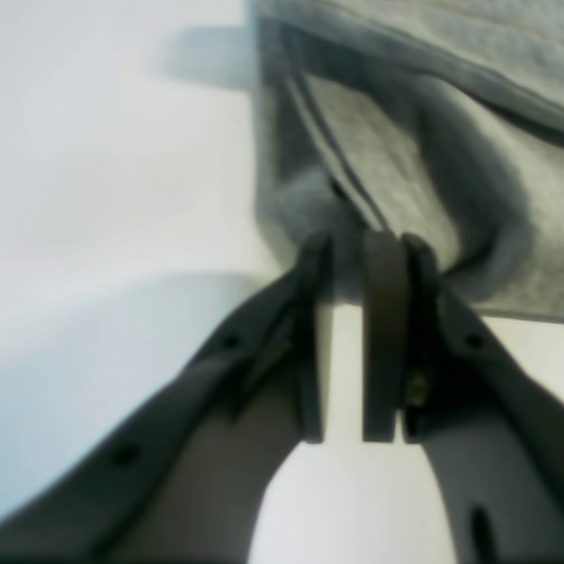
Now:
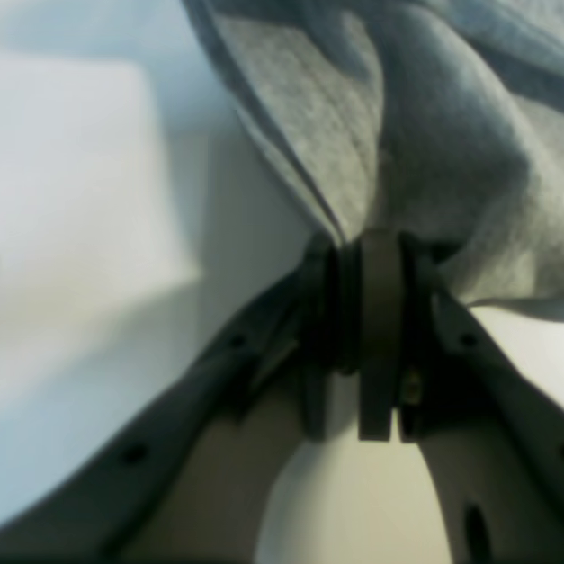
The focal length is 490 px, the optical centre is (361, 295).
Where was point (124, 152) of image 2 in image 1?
hidden
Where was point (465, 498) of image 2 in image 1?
on the gripper
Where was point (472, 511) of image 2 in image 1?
on the gripper
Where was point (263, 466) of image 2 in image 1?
on the gripper
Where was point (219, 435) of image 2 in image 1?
on the gripper
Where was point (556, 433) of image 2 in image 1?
on the gripper
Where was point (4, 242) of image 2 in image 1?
hidden
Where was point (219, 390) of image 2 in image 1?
on the gripper
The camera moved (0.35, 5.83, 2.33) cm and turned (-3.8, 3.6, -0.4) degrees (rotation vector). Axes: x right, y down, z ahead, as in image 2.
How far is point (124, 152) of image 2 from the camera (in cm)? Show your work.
In image 1: hidden, so can't triangulate
Depth by eye ≈ 12.8 cm
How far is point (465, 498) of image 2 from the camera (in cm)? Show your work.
In image 1: it moves with the camera, so can't triangulate
Depth by eye ≈ 8.2 cm
